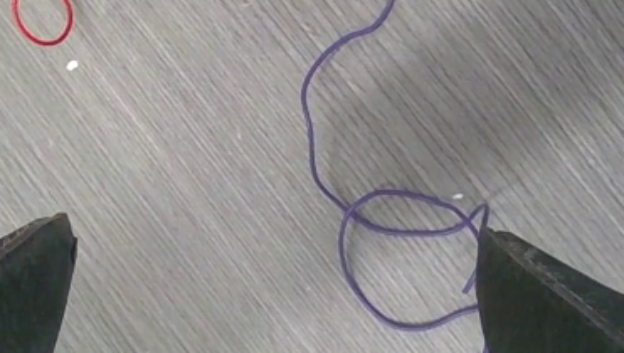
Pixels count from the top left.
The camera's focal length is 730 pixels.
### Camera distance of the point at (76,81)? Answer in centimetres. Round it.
32 cm

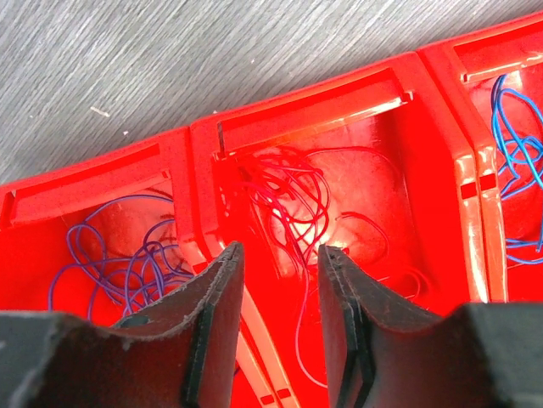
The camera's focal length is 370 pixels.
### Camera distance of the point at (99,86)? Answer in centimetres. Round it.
22 cm

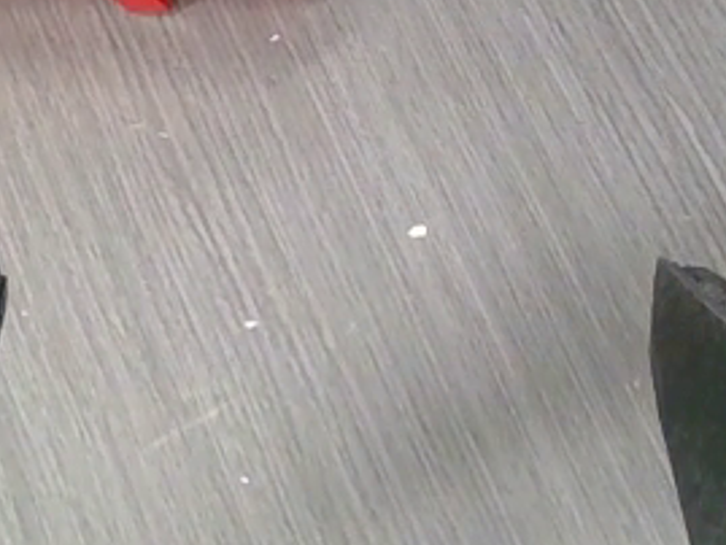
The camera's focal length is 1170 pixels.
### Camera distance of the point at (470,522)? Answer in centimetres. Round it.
37 cm

